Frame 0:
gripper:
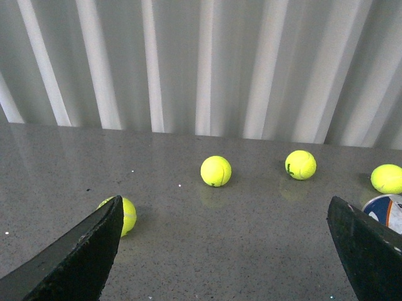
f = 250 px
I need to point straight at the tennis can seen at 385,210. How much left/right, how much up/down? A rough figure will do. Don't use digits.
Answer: twenty-six centimetres to the right and nineteen centimetres down
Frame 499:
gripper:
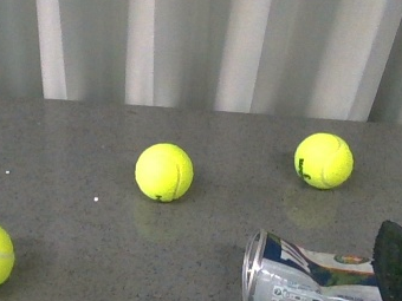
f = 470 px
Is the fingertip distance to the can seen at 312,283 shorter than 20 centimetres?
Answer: no
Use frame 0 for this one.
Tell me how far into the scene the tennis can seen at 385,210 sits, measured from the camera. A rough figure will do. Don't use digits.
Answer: thirty-seven centimetres
